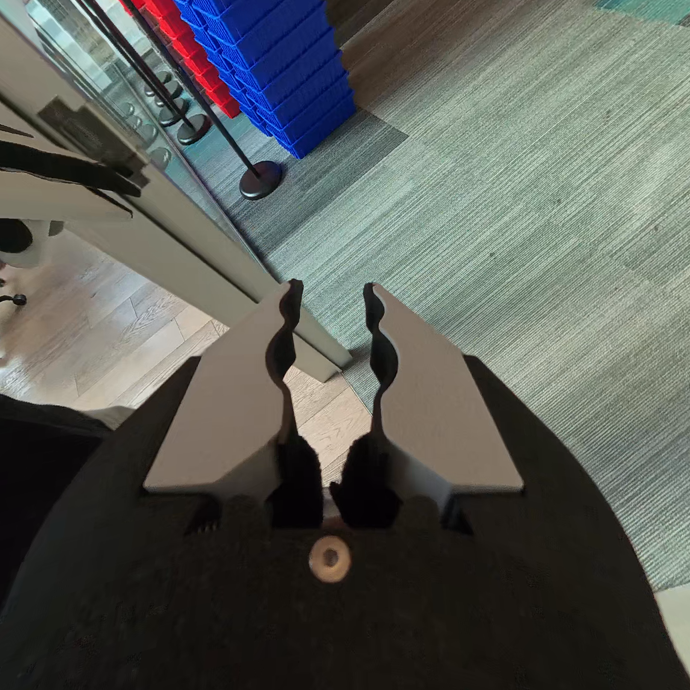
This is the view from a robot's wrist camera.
Q1. Of pixel (652, 659) and pixel (292, 495), which has the smaller depth?
A1. pixel (652, 659)

Q2. Work out how far pixel (652, 659) is from pixel (292, 495). I need it in cm. Number only.
A2. 7.3

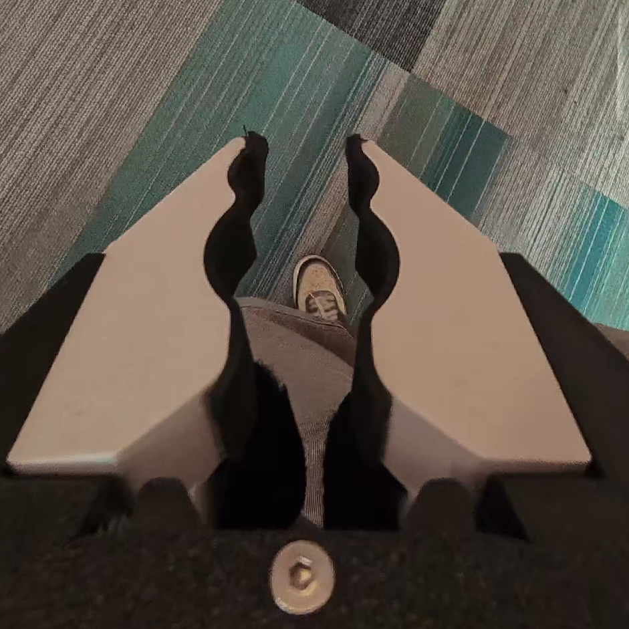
Q3. Of pixel (186, 240) and pixel (17, 484), which has the smaller depth?
A3. pixel (17, 484)

Q4. Work out how far pixel (17, 484) is from pixel (573, 250). I need it in cm. Number only.
A4. 148.0

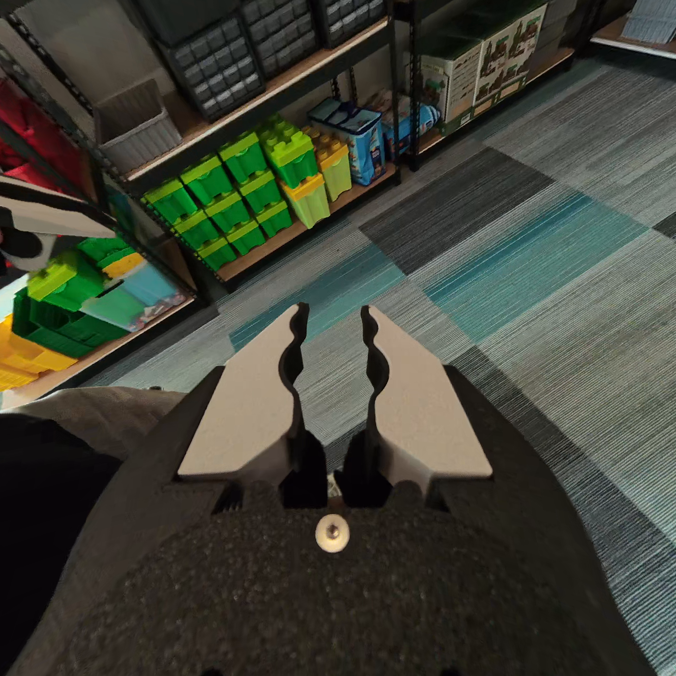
Q5. Of pixel (641, 29) and pixel (475, 307), which has the smaller depth?
A5. pixel (475, 307)

Q6. Work out how far pixel (641, 29) is from pixel (475, 307). I need it in cm. Number only.
A6. 195.0

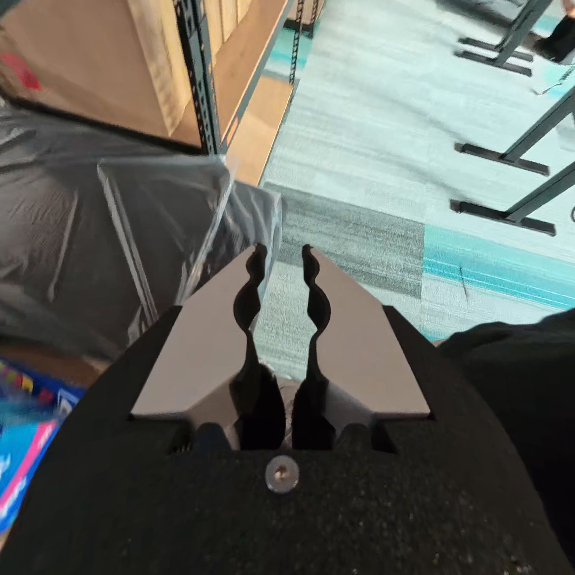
Q7. Of pixel (328, 247) and pixel (37, 57), which has the smaller depth?
A7. pixel (37, 57)

Q8. Work out how far pixel (37, 57) is from pixel (75, 420). I need it in cm. Number only.
A8. 92.1

